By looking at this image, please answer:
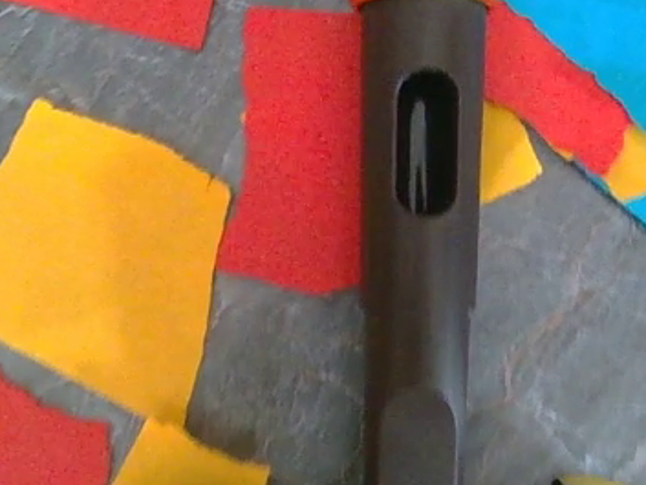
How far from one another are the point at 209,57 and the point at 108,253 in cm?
4.7

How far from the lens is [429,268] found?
135 millimetres

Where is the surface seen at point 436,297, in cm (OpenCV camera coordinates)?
(2.2, 1.0, 13.6)

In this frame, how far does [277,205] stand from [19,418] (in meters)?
0.073

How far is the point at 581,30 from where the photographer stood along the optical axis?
5.99 inches

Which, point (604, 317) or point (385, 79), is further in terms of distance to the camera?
point (604, 317)

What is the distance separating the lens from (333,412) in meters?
0.158

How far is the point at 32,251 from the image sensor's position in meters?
0.157

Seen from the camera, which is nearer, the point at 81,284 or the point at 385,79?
the point at 385,79

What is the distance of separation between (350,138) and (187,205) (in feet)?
0.124

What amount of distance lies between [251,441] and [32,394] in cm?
4.9

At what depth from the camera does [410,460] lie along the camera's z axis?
140mm

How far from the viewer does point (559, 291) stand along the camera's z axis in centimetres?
15.7

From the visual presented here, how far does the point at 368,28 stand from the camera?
13.8 centimetres

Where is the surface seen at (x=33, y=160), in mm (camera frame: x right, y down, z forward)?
(-62, -18, 156)

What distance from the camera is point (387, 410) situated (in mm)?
138

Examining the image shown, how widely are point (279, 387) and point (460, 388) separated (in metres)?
0.041

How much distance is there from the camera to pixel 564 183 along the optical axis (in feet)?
0.511

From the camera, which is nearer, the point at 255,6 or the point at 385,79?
the point at 385,79

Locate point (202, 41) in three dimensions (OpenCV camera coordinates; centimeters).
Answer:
(-2.6, -4.3, 15.6)

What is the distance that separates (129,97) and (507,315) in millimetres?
95
